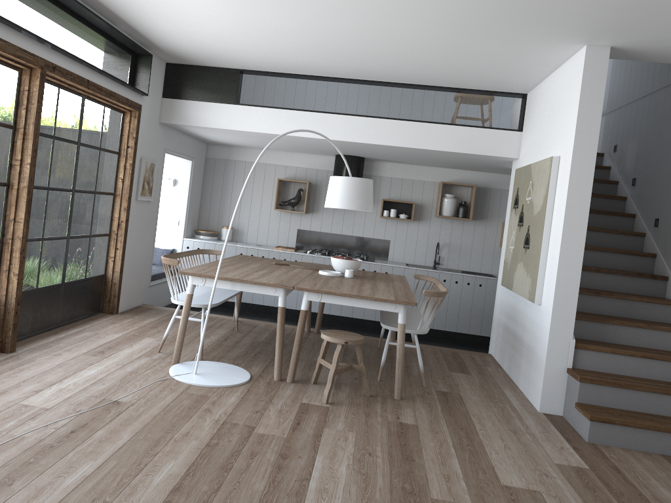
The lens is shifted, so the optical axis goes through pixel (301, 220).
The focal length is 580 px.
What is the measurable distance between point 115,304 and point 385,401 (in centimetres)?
324

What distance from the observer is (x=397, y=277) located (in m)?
6.08

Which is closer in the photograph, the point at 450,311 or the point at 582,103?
the point at 582,103

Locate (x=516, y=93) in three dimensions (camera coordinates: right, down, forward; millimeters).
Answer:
(2281, -1359, 6184)

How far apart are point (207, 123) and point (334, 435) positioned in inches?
163

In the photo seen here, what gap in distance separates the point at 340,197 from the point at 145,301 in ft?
10.2

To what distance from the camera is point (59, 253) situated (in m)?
5.21

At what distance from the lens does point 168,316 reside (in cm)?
636

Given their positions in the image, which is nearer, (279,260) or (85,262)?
(85,262)

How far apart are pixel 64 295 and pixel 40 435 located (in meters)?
2.50

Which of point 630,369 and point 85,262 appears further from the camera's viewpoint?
point 85,262

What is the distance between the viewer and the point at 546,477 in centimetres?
328

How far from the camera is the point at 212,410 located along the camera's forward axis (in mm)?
3713

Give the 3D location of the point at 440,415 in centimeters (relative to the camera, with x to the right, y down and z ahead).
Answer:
(99, 139, 413)

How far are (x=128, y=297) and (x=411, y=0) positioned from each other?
14.3 feet

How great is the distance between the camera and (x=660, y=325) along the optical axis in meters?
4.62

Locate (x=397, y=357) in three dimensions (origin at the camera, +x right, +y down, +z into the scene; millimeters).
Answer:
(727, 1039, 4395)

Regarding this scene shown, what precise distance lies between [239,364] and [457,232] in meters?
4.38

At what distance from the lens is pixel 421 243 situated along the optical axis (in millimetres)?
8187

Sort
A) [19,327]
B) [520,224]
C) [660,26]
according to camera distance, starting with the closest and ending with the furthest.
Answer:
[660,26] → [19,327] → [520,224]

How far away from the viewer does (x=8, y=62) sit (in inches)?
164

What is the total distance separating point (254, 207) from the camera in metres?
8.50

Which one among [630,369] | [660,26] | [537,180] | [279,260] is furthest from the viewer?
[279,260]
